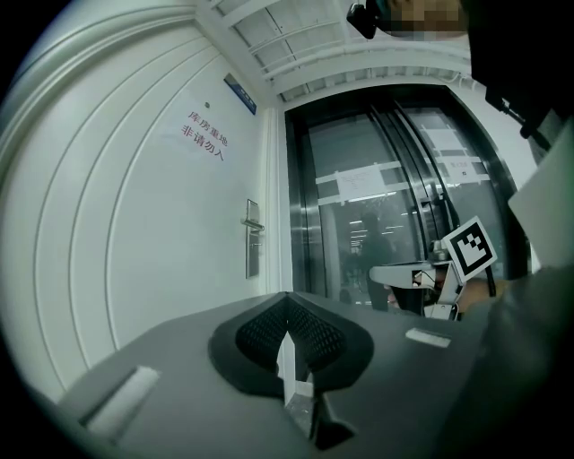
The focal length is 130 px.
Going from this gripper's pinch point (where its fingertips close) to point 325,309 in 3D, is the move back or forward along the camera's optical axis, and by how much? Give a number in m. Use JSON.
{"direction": "back", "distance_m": 0.034}

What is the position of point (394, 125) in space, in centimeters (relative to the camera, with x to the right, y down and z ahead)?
(85.8, -82.8, 74.5)

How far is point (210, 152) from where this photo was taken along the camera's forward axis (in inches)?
15.10

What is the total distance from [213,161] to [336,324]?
0.517 metres

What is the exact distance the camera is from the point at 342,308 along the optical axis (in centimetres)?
7.6

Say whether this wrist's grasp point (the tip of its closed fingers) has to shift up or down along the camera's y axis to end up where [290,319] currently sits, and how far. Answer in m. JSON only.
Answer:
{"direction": "down", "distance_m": 0.019}

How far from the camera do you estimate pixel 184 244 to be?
29.7 centimetres

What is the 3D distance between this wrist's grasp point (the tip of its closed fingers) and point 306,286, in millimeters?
750

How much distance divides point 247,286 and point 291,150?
100.6 centimetres

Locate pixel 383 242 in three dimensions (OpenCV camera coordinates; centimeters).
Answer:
(59.8, 8.2, 73.0)

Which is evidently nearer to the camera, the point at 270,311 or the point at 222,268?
the point at 270,311

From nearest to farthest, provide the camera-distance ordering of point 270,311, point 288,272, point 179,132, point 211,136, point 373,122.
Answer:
point 270,311, point 179,132, point 211,136, point 288,272, point 373,122

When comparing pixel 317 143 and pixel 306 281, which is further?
pixel 317 143

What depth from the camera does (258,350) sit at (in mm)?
70

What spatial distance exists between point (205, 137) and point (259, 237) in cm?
43.9

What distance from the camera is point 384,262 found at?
27.95 inches

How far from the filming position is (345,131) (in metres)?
0.957

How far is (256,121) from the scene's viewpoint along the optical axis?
0.652 metres

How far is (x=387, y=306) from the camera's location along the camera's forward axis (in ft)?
2.111

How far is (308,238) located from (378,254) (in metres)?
0.462

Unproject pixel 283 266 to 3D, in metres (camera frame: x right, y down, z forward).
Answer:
(-0.016, 0.204, 0.716)

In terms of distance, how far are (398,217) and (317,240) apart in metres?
0.559

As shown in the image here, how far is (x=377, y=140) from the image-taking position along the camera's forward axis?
2.717ft

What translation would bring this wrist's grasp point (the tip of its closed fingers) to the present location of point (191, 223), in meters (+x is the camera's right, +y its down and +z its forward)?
(-0.267, -0.069, 0.212)

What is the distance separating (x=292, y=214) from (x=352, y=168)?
0.563 meters

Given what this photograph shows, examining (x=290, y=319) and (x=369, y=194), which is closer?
(x=290, y=319)

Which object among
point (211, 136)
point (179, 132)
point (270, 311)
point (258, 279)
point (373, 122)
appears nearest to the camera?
point (270, 311)
